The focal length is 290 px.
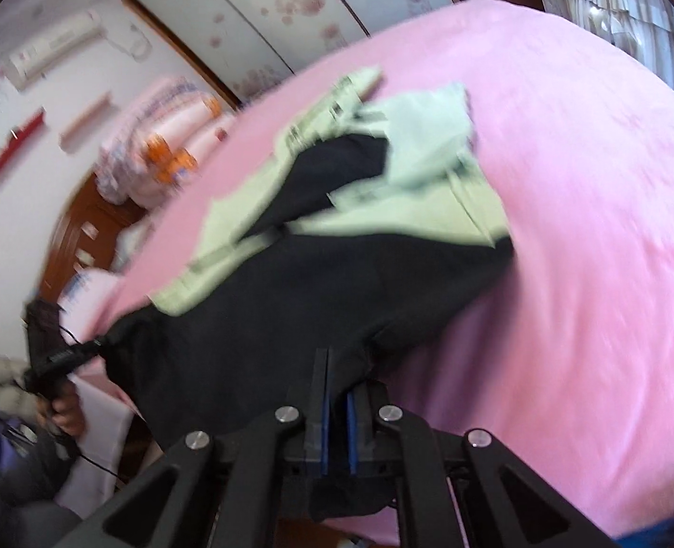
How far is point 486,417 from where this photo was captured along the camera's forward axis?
145mm

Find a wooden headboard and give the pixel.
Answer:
(79, 238)

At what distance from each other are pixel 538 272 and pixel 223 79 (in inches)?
109.17

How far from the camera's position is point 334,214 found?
1.090 feet

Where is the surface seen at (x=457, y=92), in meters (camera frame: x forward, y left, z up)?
(0.324, -0.170, 0.257)

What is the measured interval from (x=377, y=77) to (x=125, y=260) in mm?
1248

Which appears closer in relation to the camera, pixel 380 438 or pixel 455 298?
pixel 380 438

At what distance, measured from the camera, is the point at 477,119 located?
291 mm

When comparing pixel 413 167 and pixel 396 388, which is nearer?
pixel 396 388

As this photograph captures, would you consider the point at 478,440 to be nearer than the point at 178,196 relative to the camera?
Yes

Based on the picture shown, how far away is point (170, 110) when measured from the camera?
1.101 metres

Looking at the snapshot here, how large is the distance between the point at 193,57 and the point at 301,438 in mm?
2888

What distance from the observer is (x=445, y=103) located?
325 mm

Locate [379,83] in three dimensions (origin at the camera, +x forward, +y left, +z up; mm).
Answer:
(540, -96, 426)

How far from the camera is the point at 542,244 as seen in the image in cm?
17.9

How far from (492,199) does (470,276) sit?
8.8 centimetres

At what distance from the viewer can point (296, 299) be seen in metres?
0.267

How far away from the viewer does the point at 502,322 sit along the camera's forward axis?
17.1cm
